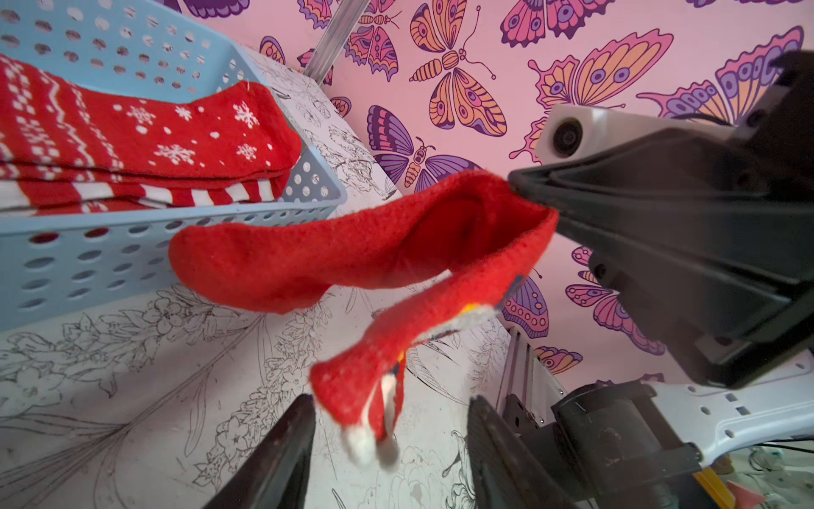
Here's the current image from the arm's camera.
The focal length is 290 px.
The lateral correction needed for the basket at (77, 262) is to the left.
As shown by the wrist cam, the gripper reaches the basket in aim by moving up.
The fingertips would draw even with the basket after a forward move of 1.9 inches.
